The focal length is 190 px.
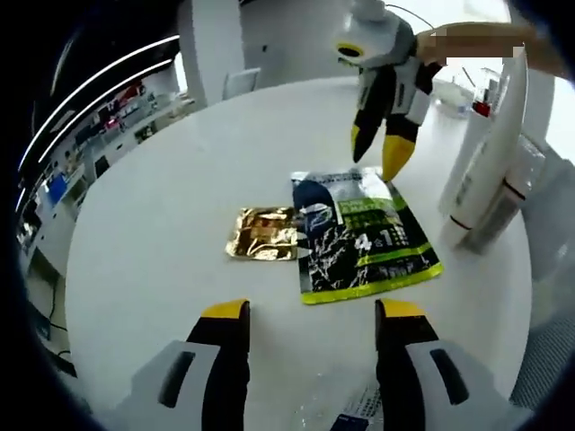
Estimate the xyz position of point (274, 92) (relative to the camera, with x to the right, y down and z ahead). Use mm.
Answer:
(-153, -616, 750)

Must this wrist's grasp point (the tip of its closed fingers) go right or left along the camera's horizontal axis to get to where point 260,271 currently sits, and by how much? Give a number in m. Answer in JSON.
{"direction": "left", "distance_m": 0.035}

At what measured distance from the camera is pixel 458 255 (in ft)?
0.458

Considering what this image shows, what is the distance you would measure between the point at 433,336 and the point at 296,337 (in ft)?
0.282

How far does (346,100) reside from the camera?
1.789 ft

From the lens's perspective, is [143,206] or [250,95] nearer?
[143,206]

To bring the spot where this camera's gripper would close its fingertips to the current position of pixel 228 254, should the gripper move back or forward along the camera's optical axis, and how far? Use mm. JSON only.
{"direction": "forward", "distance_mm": 35}

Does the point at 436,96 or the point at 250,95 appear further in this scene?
the point at 250,95

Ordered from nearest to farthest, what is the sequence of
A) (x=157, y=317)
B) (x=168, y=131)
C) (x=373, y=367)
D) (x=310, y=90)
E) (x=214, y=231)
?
1. (x=373, y=367)
2. (x=157, y=317)
3. (x=214, y=231)
4. (x=168, y=131)
5. (x=310, y=90)

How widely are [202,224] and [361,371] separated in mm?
199

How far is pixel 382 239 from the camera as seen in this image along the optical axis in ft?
0.520

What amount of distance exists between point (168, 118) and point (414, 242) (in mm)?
4585

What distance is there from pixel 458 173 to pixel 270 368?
237 millimetres

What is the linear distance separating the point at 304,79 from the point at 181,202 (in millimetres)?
2756

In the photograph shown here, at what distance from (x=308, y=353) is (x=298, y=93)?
822 mm

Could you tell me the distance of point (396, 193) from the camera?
200 millimetres

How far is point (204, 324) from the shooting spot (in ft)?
0.235

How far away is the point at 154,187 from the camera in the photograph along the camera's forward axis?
0.255 m

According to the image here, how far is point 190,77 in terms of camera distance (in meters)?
1.627

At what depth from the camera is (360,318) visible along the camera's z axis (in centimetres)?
11.7

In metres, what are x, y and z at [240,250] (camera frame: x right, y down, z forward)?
(-0.059, 0.027, 0.161)

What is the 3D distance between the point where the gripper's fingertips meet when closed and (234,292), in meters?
0.055

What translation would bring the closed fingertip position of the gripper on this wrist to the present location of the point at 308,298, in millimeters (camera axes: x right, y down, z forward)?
(4, 6, 6)

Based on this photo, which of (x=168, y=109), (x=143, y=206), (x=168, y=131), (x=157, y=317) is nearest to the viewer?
(x=157, y=317)

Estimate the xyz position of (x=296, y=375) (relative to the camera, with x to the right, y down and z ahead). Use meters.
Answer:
(-0.007, 0.099, 0.092)

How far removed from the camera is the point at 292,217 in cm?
18.5

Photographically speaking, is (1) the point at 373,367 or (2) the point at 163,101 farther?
(2) the point at 163,101
